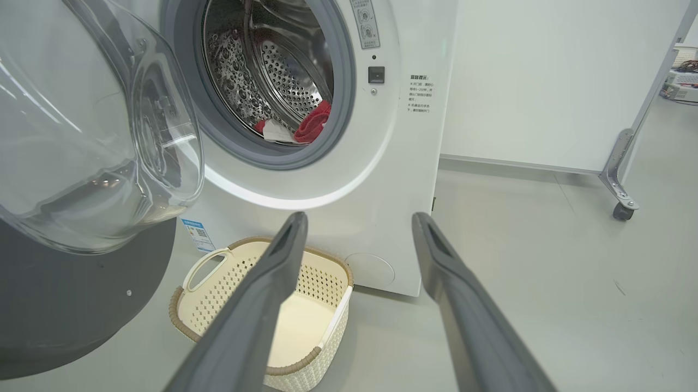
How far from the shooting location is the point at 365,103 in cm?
36.0

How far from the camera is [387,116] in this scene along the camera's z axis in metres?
0.359

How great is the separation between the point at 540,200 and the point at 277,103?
845 millimetres

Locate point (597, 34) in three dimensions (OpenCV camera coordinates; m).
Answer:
(0.629, -0.403, 0.640)

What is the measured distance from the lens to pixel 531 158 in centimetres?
87.9

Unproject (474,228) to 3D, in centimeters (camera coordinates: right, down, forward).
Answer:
(35.2, 9.5, 74.3)

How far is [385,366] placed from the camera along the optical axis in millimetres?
453

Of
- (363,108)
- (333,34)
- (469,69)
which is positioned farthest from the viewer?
(469,69)

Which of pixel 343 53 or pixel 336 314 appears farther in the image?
pixel 336 314

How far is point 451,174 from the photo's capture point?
97.9 centimetres

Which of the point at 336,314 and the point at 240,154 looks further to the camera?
the point at 240,154

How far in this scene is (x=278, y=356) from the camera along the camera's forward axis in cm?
46.9

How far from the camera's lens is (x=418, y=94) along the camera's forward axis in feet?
1.041

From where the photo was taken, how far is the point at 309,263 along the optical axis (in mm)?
521

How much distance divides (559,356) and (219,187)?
2.258 feet

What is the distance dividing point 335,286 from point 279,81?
0.555 metres

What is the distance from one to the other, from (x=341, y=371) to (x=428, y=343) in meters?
0.163

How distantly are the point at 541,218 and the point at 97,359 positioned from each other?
108.9 cm

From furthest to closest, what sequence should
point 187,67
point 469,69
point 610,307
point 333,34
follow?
point 469,69
point 610,307
point 187,67
point 333,34

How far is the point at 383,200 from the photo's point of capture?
419 mm

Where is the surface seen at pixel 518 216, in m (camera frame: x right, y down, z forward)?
(0.498, 0.064, 0.773)

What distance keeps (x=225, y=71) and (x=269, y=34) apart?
0.158m
